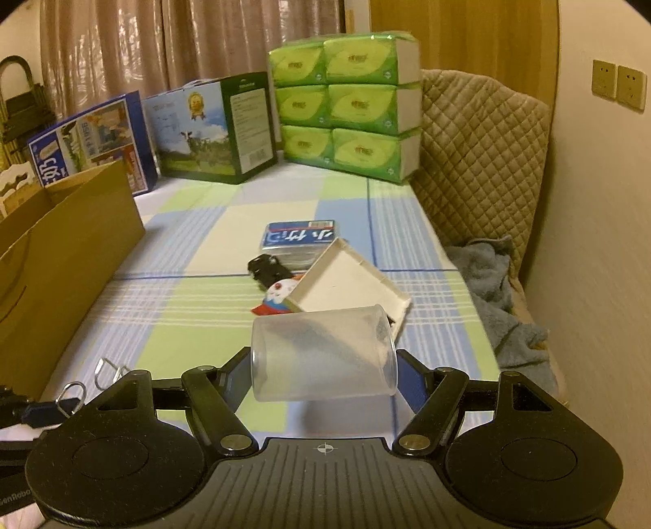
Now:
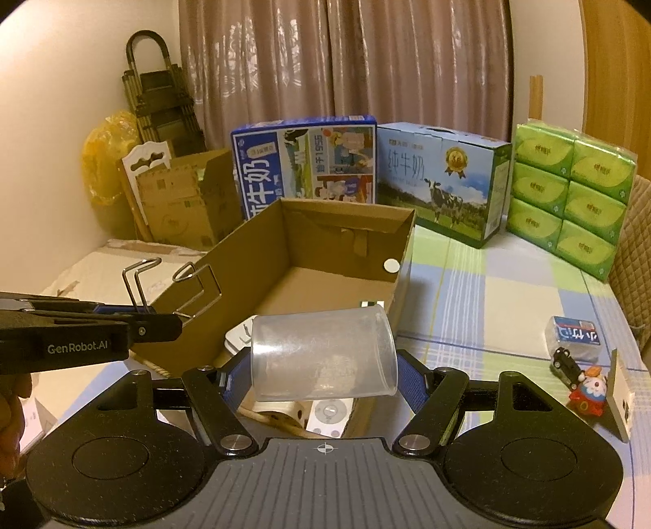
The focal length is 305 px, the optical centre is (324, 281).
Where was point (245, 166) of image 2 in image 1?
[41, 167]
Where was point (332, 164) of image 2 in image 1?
[99, 144]
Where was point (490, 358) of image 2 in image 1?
[187, 283]
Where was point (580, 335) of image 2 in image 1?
[300, 235]
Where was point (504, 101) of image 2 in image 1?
hidden
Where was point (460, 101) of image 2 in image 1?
hidden
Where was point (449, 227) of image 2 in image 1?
[210, 171]
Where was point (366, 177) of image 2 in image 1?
[128, 147]
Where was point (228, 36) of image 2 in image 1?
[78, 46]
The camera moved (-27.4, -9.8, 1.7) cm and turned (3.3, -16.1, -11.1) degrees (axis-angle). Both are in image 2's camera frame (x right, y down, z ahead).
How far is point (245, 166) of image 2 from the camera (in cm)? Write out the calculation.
Match in image 1: (41, 167)
Lens distortion: too large to triangulate
Depth ≈ 56.3 cm
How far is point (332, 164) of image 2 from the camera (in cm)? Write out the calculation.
Match in image 1: (99, 144)
Lens distortion: too large to triangulate
Depth ≈ 55.3 cm
